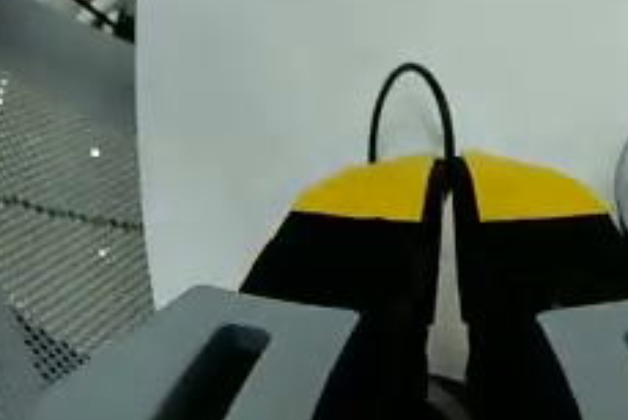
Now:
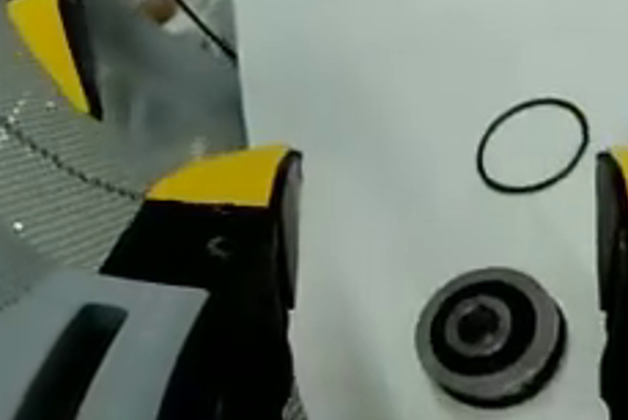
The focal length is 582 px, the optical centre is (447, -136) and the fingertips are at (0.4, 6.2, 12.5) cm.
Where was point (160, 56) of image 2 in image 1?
[28, 35]
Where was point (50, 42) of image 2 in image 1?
out of view
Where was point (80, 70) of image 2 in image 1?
out of view
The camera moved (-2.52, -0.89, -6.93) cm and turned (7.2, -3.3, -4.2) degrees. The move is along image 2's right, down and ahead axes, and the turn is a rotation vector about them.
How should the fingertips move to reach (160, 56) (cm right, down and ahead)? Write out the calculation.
Same point in image 1: (28, 35)
Lens distortion: too large to triangulate
Depth by eye ≈ 30.8 cm
Right of the camera ≈ -17.4 cm
Down from the camera ≈ 11.6 cm
Offset = (right, down, depth) − fingertips = (-17.4, 11.6, 30.8) − (0.4, 6.2, 12.5) = (-17.8, 5.4, 18.3) cm
Would the fingertips close on that exact spot? no
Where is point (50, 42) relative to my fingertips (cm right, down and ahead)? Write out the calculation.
Same point in image 1: out of view, so can't triangulate
Depth by eye ≈ 14.4 cm
Right of the camera ≈ -12.3 cm
Down from the camera ≈ 5.5 cm
Offset = (right, down, depth) − fingertips = (-12.3, 5.5, 14.4) − (0.4, 6.2, 12.5) = (-12.7, -0.7, 1.9) cm
Would the fingertips close on that exact spot? no
